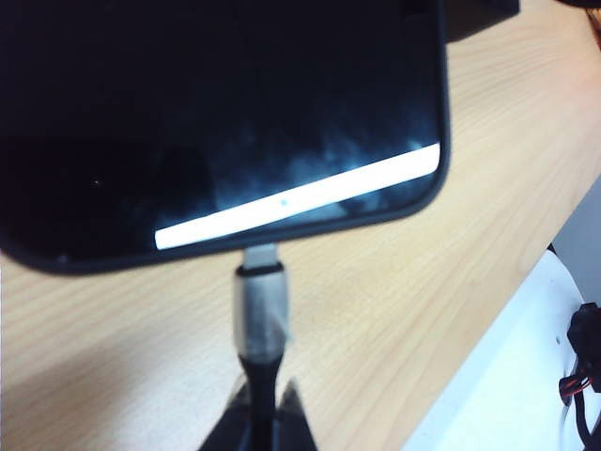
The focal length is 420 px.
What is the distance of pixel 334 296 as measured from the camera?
7.85 inches

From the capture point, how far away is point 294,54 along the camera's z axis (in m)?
0.068

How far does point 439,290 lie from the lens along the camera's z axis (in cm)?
25.0

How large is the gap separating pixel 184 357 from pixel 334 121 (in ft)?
0.365

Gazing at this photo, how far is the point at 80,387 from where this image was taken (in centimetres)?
12.8

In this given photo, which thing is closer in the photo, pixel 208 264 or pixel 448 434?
pixel 208 264

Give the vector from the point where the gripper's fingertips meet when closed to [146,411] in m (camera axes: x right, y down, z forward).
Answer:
(-0.043, 0.021, 0.042)

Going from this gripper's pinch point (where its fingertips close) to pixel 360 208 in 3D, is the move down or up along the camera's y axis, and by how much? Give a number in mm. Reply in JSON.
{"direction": "up", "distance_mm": 41}

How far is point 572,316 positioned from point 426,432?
21.4cm

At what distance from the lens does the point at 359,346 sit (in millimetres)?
201

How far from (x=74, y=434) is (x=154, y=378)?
26mm

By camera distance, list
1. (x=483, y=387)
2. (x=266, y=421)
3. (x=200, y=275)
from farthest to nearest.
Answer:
(x=483, y=387), (x=200, y=275), (x=266, y=421)

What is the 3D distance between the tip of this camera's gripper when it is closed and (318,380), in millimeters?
92

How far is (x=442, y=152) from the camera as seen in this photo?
8.0 centimetres

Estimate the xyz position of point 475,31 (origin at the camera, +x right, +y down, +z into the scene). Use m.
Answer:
(0.046, -0.054, 0.118)

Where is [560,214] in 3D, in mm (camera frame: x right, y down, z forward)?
(231, -11, 394)

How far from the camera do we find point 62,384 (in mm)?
125

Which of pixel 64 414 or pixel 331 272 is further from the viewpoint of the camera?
pixel 331 272

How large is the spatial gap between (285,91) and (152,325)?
10.7 centimetres

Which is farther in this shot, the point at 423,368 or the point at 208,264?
the point at 423,368

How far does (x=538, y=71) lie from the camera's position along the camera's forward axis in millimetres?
455

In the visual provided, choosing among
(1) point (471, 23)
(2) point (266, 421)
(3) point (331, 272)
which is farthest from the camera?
(3) point (331, 272)

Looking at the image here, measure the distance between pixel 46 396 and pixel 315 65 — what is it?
119 mm

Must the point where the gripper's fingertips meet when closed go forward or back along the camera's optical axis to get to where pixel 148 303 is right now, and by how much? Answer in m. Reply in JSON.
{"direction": "forward", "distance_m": 0.051}

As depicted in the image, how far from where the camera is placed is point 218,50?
6.3 centimetres

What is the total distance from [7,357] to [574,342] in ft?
1.228

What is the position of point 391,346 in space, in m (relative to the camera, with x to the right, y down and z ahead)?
(0.041, 0.060, 0.214)
